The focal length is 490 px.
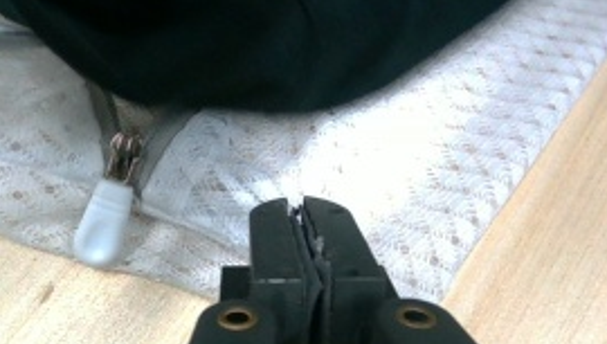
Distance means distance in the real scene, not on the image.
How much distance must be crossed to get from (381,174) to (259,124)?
30mm

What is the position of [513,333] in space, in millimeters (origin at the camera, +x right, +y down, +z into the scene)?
(48, 38, 115)

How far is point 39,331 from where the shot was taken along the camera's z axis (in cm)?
9.7

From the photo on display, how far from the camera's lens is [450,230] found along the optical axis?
103 millimetres

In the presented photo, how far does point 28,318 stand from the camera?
0.097m

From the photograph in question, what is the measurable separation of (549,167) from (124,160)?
9.9cm

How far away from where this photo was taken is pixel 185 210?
0.319 feet

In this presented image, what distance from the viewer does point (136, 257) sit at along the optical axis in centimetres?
9.2

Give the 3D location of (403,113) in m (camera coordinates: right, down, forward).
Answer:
(0.024, -0.014, 0.124)

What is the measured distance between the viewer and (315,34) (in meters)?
0.116

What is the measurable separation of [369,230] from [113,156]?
2.19 inches

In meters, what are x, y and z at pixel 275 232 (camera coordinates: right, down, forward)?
(-0.005, 0.011, 0.086)

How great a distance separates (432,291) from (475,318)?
0.024m

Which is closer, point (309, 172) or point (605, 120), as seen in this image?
point (309, 172)

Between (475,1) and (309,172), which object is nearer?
(309,172)

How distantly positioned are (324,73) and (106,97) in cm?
5.1

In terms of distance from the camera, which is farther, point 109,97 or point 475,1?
point 475,1

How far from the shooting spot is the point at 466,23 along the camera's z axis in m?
0.139

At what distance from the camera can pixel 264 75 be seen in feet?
0.364

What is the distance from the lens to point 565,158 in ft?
0.422

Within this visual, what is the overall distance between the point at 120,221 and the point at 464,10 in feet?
0.347
